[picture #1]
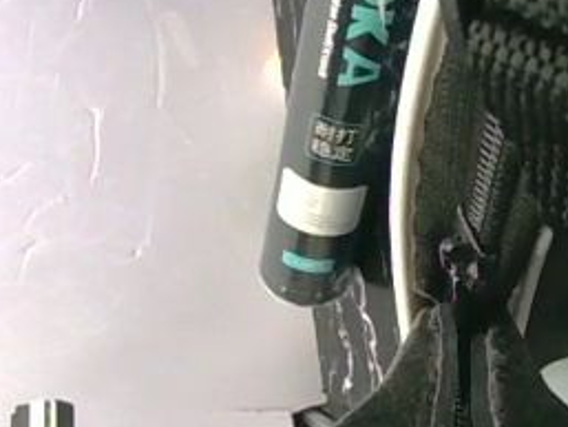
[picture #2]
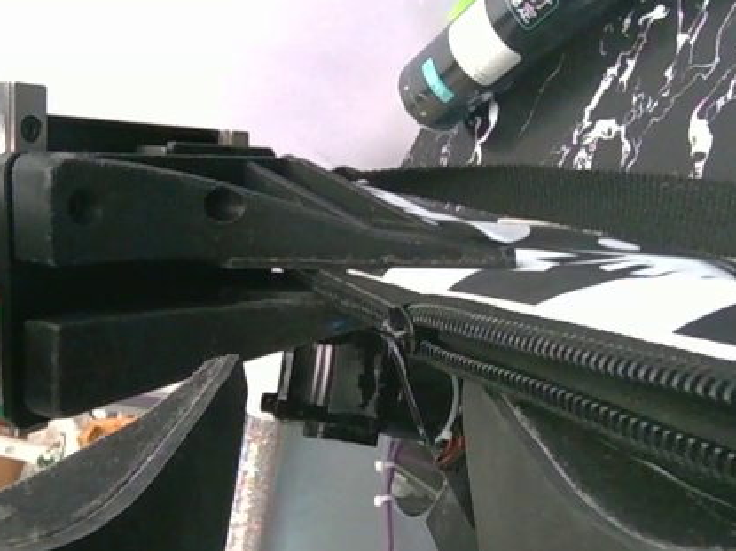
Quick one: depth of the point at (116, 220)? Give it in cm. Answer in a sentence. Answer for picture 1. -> It's 82.0cm away.
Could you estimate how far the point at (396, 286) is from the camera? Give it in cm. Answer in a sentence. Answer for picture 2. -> That's 16.5cm.
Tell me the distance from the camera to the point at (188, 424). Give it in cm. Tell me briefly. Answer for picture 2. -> Around 10.3cm.
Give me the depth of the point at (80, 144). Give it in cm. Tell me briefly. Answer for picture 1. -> Somewhere near 80.7cm.
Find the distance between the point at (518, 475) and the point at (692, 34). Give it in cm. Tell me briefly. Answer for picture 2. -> Just about 43.9cm.
